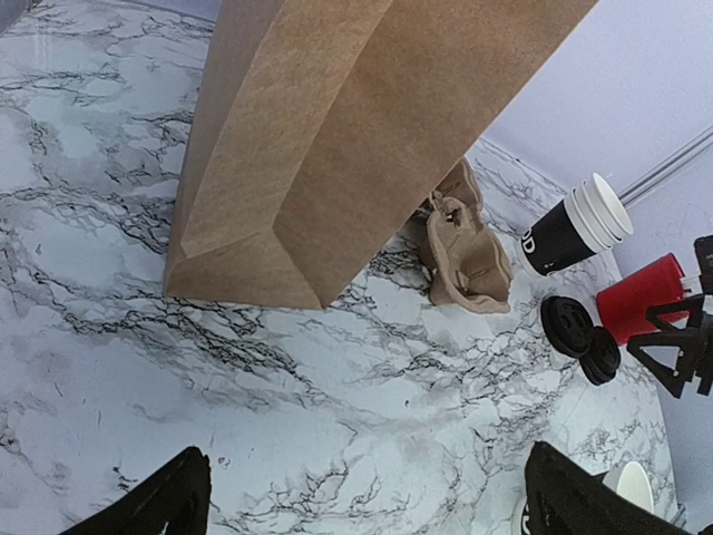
Imagine arms parked at each side of the frame. Which arm, right or left, would need to stretch more to reach the black lid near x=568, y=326?

Left

Nudging the black lid so it sits nearer the image's vertical centre line means moving it which way, right or left?

Left

